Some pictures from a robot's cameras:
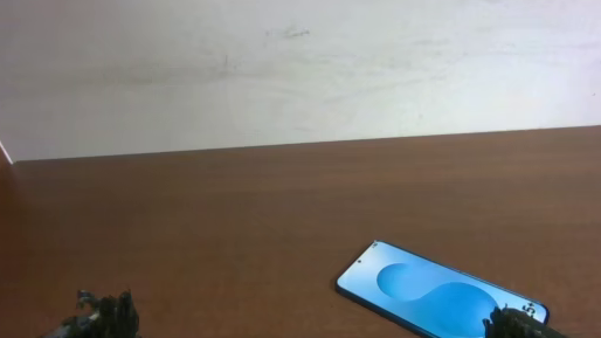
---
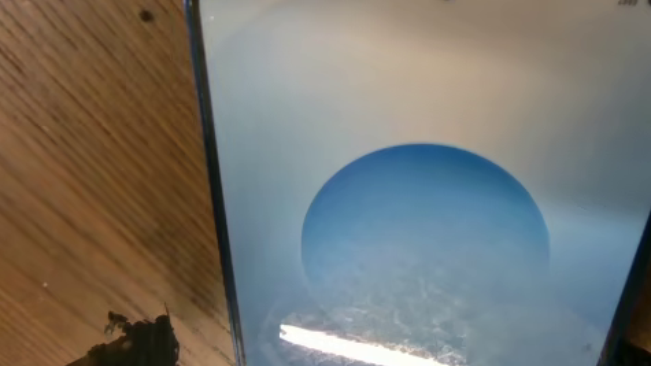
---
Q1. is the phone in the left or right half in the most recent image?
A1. Right

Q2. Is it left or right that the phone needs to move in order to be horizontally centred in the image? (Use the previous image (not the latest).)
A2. Left

